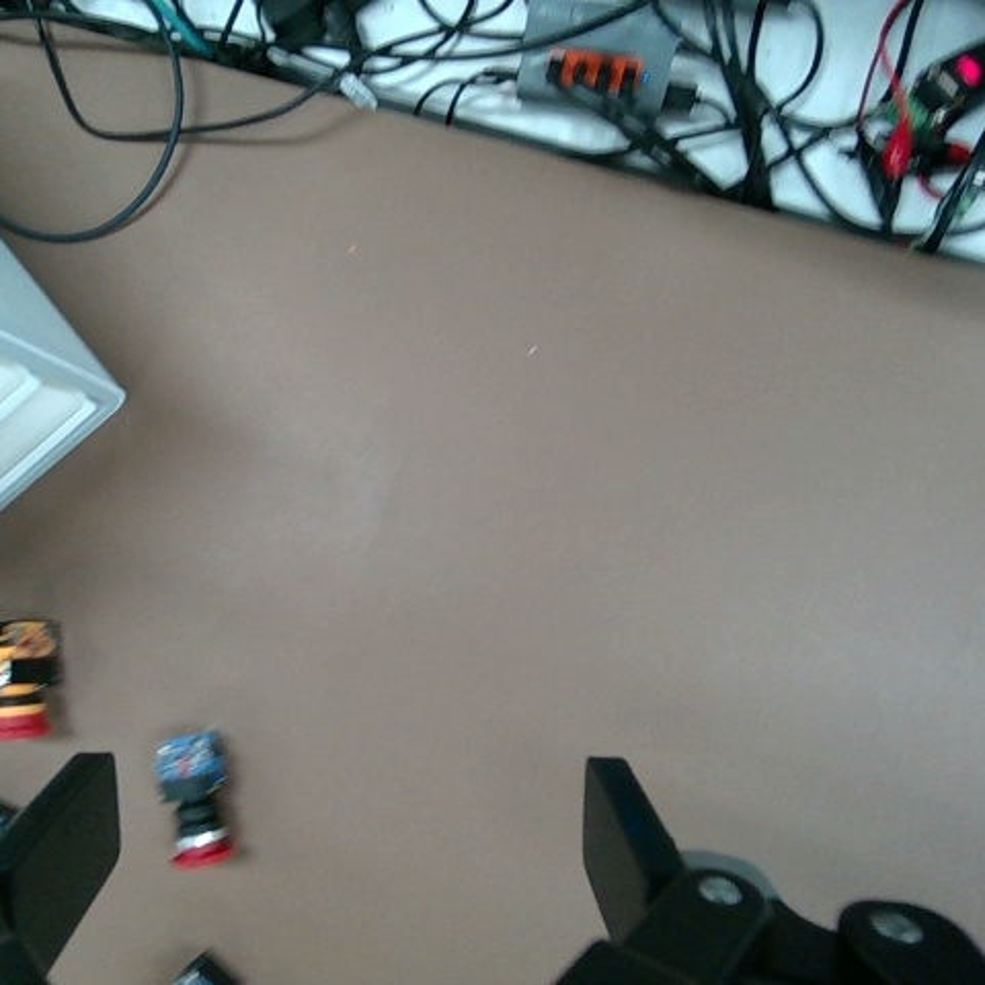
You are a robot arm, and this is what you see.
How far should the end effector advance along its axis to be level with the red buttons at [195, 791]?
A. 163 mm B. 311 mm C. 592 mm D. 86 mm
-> B
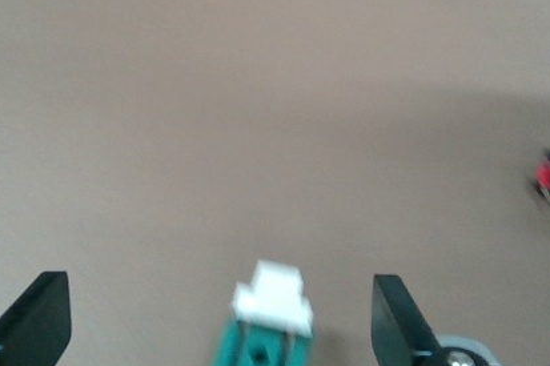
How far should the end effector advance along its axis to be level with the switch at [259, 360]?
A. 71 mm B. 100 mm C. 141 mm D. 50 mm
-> A
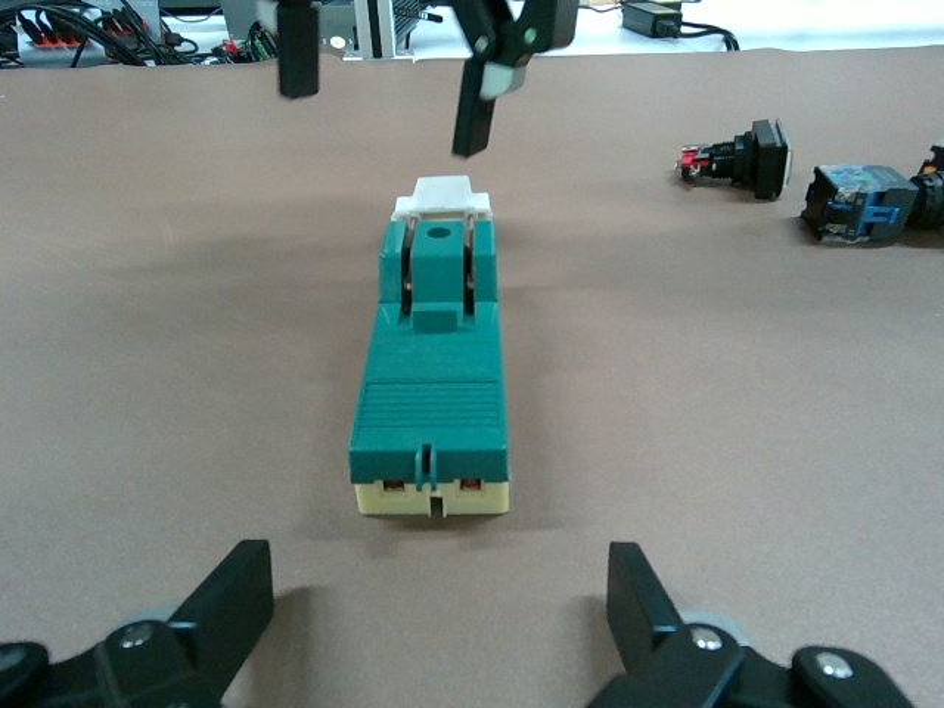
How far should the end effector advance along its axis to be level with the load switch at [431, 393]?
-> 5 mm
